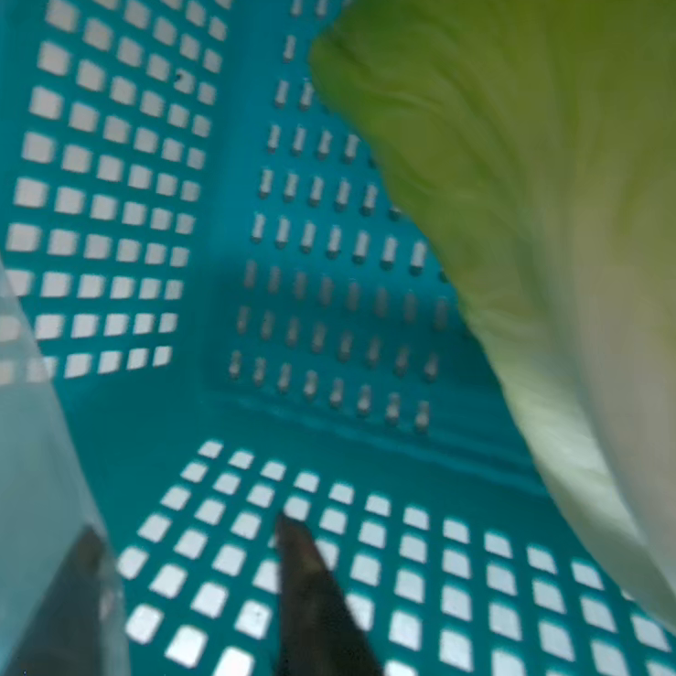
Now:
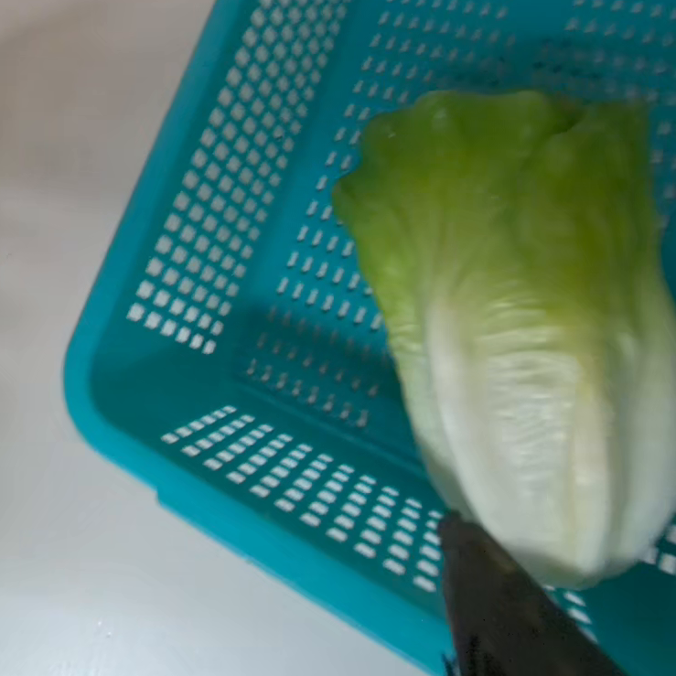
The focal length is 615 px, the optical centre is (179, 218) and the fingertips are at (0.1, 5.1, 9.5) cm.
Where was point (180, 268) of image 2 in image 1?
[73, 262]
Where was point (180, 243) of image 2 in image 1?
[60, 221]
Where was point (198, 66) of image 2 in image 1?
out of view
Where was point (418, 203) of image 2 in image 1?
[499, 46]
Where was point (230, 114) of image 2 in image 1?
out of view
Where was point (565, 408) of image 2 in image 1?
out of view
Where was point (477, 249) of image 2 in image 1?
[666, 119]
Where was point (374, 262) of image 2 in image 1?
[416, 177]
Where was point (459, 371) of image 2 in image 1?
[658, 394]
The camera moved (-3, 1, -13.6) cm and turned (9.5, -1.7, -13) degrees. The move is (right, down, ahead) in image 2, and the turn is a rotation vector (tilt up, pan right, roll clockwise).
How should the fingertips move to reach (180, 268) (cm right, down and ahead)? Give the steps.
Match in image 1: (73, 262)
Lens distortion: small
Without the rotation = (73, 262) rotated by (-9.5, 1.7, 13) degrees = (70, 342)
Disparity in x = 70 − 180 = -110 px
Pixels from centre = 70 − 179 = -109 px
Depth = (focal length × move right − pixels from centre × move ahead) / disparity = (615 × (-3) − (-109) × (-13.6)) / (-110) = (-1845 − 1482.4) / (-110) = -3327.4 / (-110) = 30.2 cm
Right of the camera ≈ 0.1 cm
Down from the camera ≈ 2.3 cm
From the fingertips = (right, down, depth) − fingertips = (0.1, 2.3, 30.2) − (0.1, 5.1, 9.5) = (0.0, -2.8, 20.7) cm
Between the fingers? no
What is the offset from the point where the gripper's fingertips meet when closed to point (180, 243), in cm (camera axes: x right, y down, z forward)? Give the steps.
Match in image 1: (60, 221)
Lens distortion: small
Without the rotation = (60, 221) rotated by (-9.5, 1.7, 13) degrees = (68, 298)
Disparity in x = 68 − 180 = -112 px
Pixels from centre = 68 − 179 = -111 px
Depth = (focal length × move right − pixels from centre × move ahead) / disparity = (615 × (-3) − (-111) × (-13.6)) / (-112) = (-1845 − 1509.6) / (-112) = -3354.6 / (-112) = 30.0 cm
Right of the camera = (x − centre x) × depth / focal length = (180 − 179) × 30.0 / 615 = 0.0 cm
Down from the camera = (y − centre y) × depth / focal length = (243 − 218) × 30.0 / 615 = 1.2 cm
From the fingertips = (right, down, depth) − fingertips = (0.0, 1.2, 30.0) − (0.1, 5.1, 9.5) = (-0.1, -3.9, 20.5) cm
Between the fingers? no
